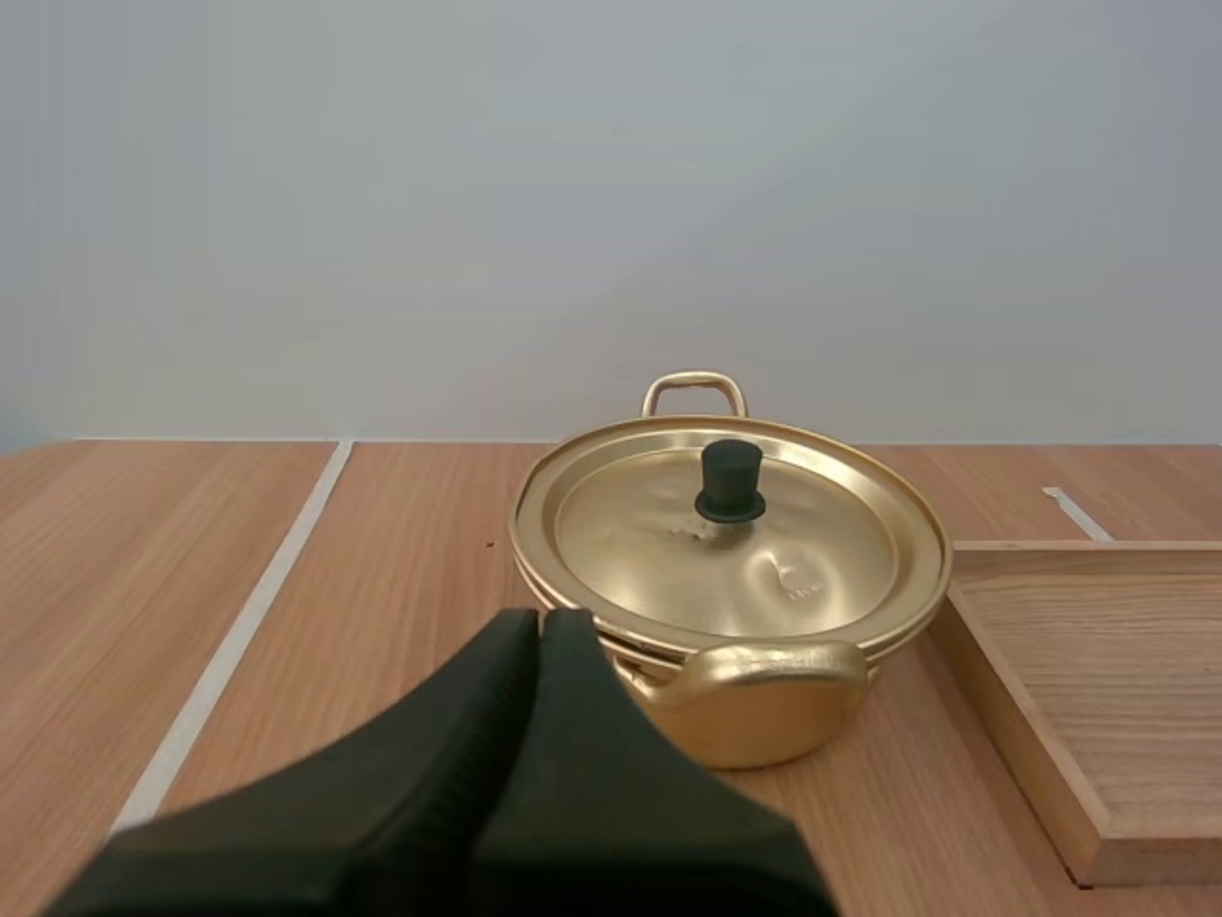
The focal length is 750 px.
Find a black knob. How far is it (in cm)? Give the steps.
Location: (726, 480)
Endpoints: (730, 438), (730, 524)
Size in pixels = 524 − 438 = 86 px
Real size ≈ 3.3 cm
Distance from the camera = focal length × real size / size in pixels = 750 × 3.3 / 86 = 28.8 cm
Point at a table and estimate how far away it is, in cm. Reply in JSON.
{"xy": [134, 574], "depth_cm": 35.8}
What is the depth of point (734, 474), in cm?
27.6
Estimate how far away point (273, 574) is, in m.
0.361
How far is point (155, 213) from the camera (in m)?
0.412
